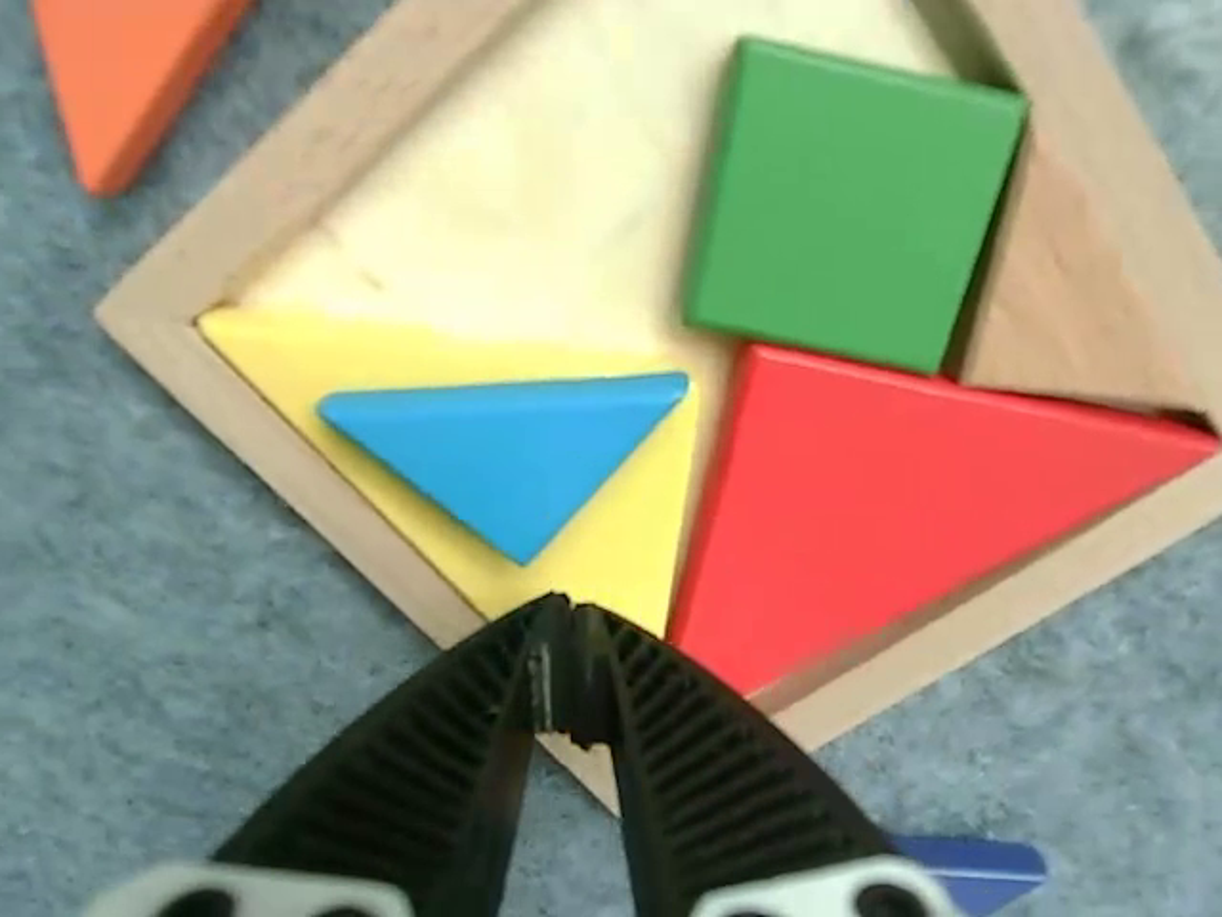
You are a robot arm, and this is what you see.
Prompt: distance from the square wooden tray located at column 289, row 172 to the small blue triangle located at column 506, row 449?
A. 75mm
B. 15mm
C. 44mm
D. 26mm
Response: C. 44mm

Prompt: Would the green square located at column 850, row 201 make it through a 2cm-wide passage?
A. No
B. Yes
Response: A. No

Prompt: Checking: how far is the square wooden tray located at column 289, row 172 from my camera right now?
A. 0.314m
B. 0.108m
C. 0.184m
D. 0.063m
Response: B. 0.108m

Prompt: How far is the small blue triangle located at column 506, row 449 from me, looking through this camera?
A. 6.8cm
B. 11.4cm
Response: B. 11.4cm

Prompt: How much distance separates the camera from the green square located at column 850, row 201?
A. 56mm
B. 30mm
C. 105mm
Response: C. 105mm

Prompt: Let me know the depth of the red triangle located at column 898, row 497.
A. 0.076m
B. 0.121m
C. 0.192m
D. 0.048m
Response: B. 0.121m

